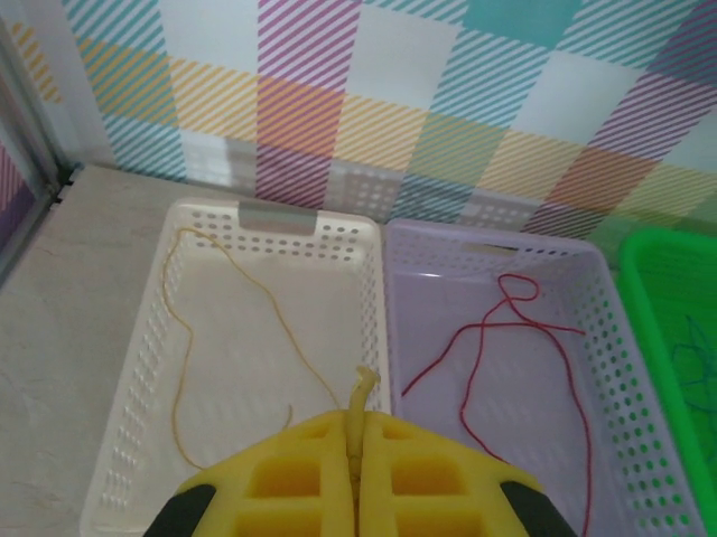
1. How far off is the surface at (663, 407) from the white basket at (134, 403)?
46.1 cm
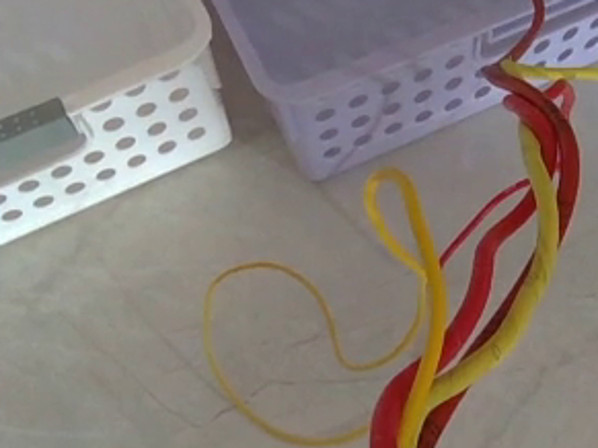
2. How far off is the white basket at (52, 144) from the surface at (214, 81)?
6.8 cm
